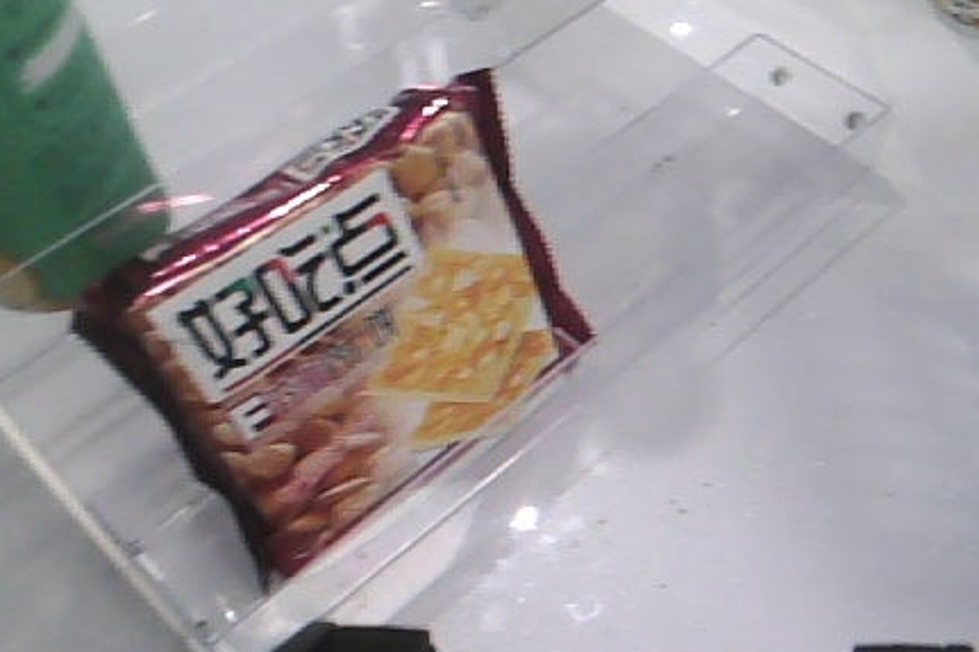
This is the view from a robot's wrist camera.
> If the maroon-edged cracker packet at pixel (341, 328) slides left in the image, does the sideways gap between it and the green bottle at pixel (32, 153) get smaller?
Yes.
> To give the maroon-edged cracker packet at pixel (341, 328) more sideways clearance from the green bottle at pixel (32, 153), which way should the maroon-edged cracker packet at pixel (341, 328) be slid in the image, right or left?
Right.
